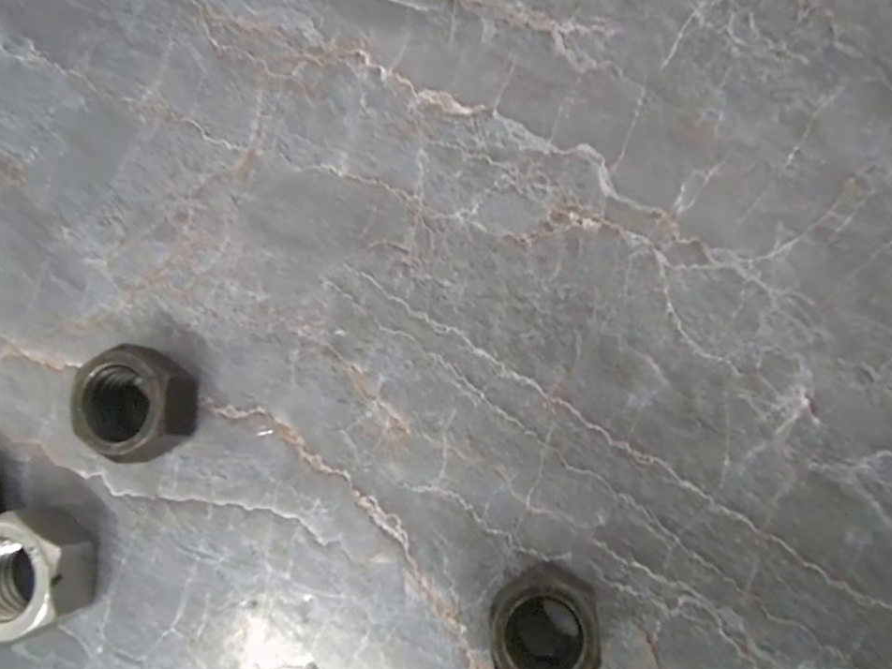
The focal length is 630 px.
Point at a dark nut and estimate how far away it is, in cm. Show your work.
Pixel: (545, 616)
Edges: (492, 633), (598, 629)
Apparent size = sqrt((598 - 492)^2 + (633 - 629)^2) = 106 px
Physical size ≈ 2.0 cm
Distance from the camera = focal length * physical size / apparent size = 630 * 2.0 / 106 = 11.9 cm
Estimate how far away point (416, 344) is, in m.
0.134
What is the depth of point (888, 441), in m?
0.123
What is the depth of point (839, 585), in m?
0.123
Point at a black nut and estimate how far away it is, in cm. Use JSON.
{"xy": [133, 406], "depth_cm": 13.6}
